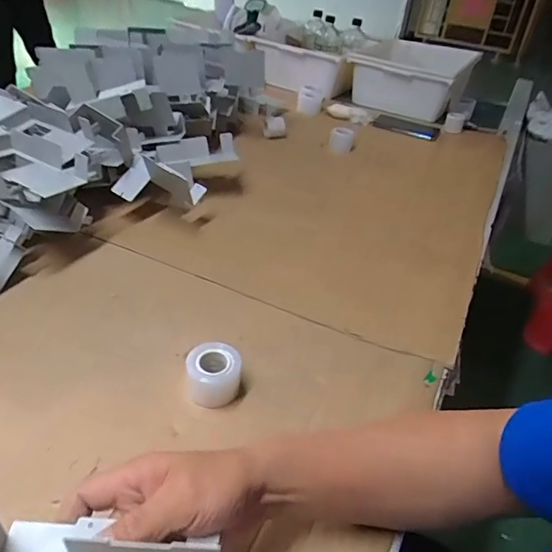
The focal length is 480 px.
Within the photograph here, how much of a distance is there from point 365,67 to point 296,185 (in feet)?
1.516

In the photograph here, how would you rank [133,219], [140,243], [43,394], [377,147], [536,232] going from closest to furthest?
[43,394]
[140,243]
[133,219]
[377,147]
[536,232]

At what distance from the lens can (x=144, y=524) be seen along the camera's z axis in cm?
30.0

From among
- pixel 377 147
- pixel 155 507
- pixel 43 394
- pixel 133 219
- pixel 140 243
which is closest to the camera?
pixel 155 507

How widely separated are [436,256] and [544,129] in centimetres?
68.9

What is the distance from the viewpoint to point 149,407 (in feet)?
1.666

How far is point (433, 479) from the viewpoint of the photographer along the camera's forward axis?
0.387m

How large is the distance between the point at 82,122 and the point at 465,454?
64.5 cm

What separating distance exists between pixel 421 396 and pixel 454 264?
51.9 centimetres

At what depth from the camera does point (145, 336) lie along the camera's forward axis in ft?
1.953

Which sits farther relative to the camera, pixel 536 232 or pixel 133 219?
pixel 536 232

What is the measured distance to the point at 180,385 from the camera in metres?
0.529

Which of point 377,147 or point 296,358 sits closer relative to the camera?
point 296,358

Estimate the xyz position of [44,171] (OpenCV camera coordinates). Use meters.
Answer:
(-0.316, -0.143, 0.657)

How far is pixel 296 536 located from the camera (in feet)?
1.307

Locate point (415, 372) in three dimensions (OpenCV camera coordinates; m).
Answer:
(0.163, 0.113, 0.562)

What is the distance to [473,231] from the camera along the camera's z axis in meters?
0.967

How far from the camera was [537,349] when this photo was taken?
1.643 m

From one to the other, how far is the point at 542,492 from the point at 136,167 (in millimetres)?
670

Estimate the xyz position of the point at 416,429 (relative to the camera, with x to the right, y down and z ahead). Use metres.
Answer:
(0.119, 0.131, 0.408)

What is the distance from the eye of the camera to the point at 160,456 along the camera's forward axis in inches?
13.21

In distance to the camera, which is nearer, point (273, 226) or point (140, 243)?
point (140, 243)

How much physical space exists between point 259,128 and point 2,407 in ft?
2.721
